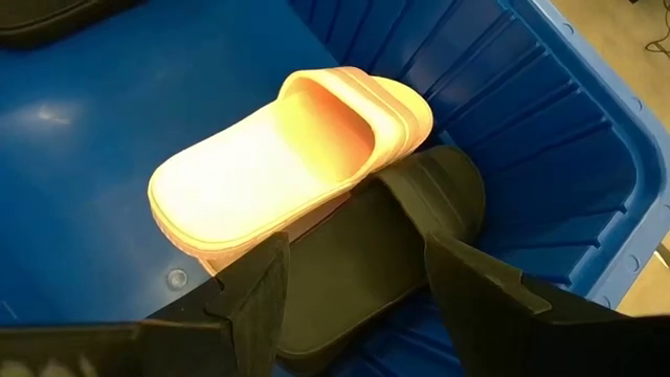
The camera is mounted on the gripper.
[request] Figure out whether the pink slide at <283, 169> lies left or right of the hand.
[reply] left
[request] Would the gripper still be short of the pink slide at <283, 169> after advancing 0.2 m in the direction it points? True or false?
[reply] false
